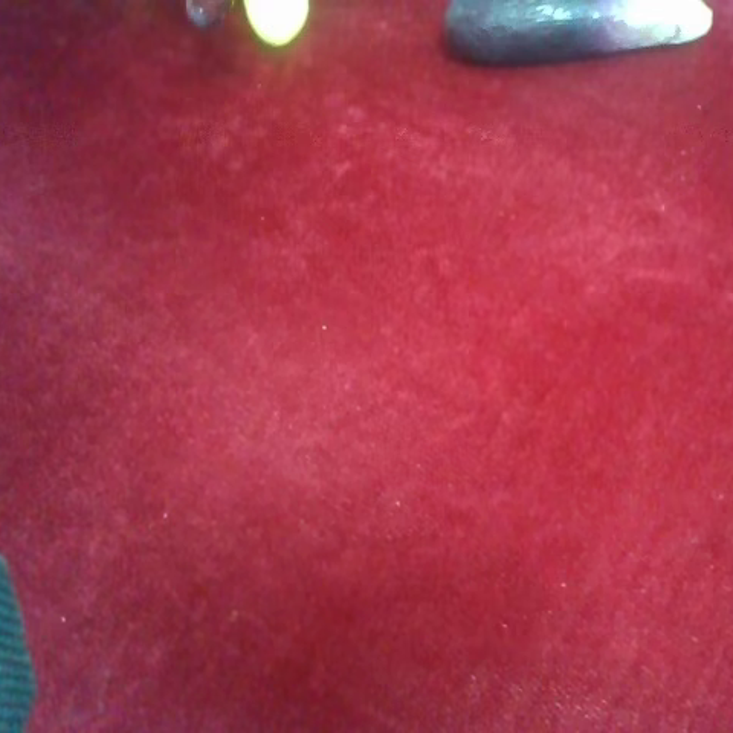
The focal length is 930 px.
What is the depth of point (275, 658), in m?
0.370
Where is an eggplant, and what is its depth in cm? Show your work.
Location: (576, 28)
Edge pixels: (446, 32), (706, 32)
Apparent span = 706 - 446 = 260 px
Actual span ≈ 15.3 cm
Depth = focal length × actual span / apparent span = 930 × 15.3 / 260 = 54.7 cm
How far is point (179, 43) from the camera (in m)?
0.590
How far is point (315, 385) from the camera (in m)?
0.441
